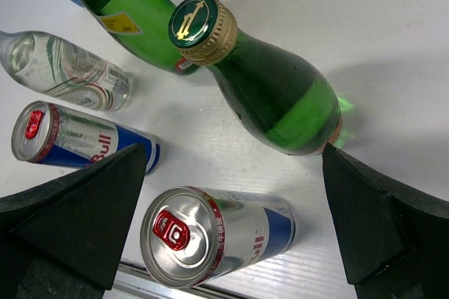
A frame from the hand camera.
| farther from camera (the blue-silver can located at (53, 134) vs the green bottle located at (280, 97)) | The blue-silver can. |
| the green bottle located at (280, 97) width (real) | 42 millimeters. |
